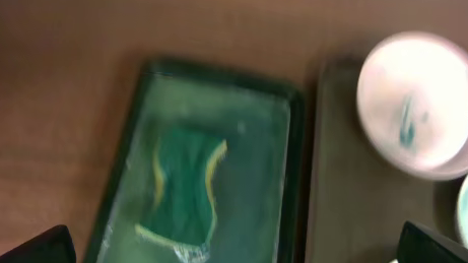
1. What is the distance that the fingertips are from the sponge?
9.6 inches.
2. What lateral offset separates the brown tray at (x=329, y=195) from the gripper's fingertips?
Right: 4.2 inches.
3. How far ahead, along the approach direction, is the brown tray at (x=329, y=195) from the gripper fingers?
9.4 inches.
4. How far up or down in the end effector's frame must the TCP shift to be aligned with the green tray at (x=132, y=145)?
Down: 4.3 inches.
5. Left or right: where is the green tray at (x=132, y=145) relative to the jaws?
Left.
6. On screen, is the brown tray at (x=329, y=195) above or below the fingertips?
Above.
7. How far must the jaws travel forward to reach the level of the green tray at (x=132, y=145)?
9.7 inches.
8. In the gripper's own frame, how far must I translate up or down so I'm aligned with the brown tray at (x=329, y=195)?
Down: 6.7 inches.
